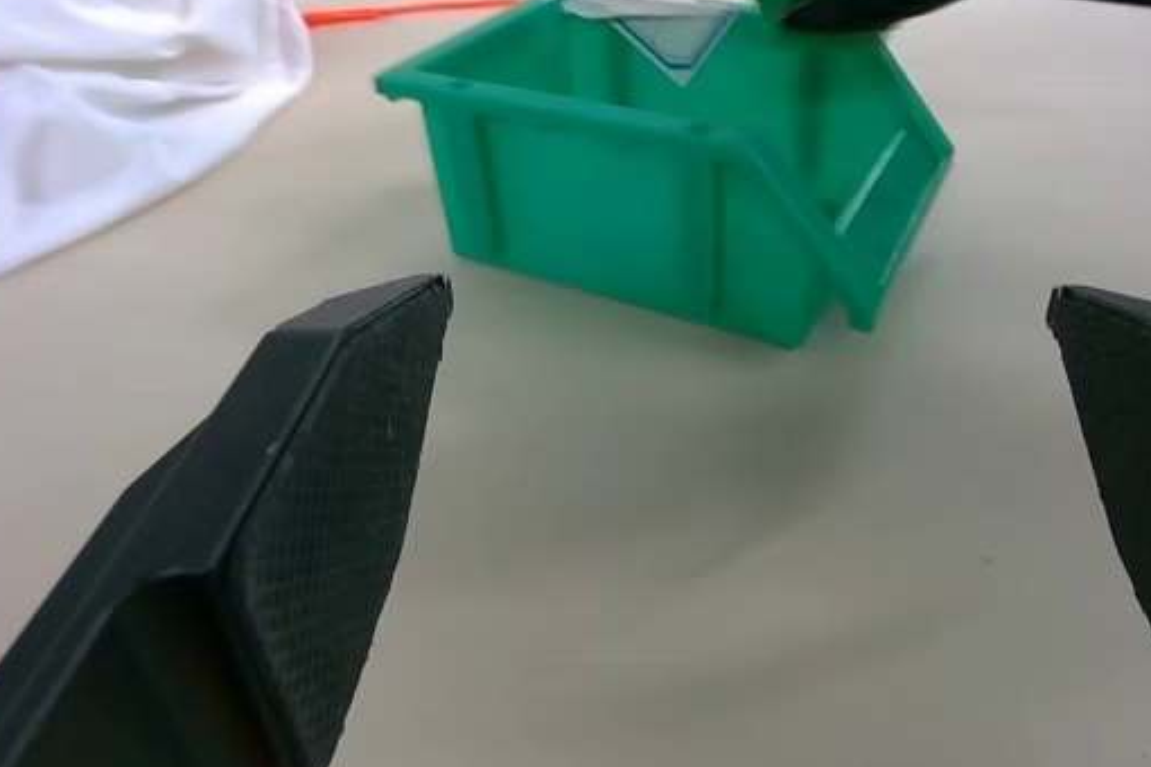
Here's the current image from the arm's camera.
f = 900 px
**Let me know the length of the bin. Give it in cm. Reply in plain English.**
The real-world length of the bin comes to approximately 19.2 centimetres.

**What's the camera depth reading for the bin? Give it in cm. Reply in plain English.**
In this image, the depth of the bin is roughly 26.3 centimetres.

